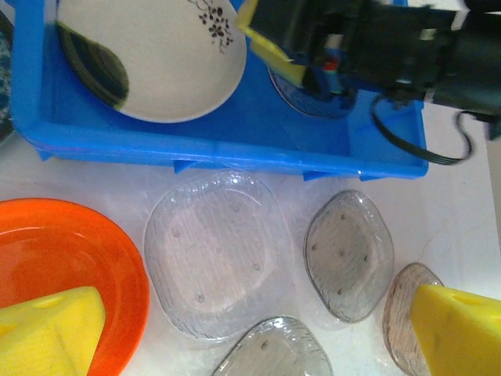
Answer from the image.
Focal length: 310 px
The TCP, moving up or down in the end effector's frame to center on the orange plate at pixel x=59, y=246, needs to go 6.2 centimetres down.
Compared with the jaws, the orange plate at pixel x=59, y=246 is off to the left.
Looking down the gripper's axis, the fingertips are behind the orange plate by 11.1 centimetres.
